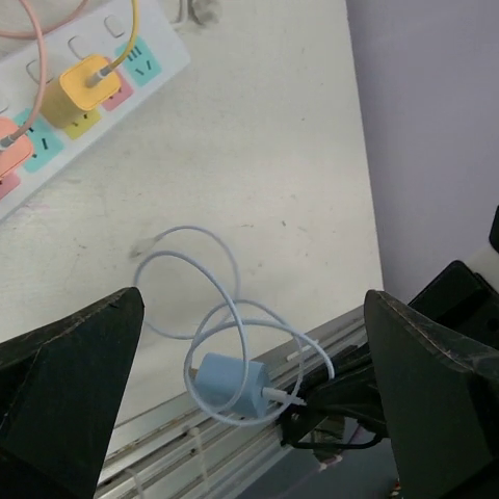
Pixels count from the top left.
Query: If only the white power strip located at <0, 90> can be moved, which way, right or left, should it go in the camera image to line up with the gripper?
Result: right
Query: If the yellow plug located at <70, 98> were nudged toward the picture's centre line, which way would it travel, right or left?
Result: right
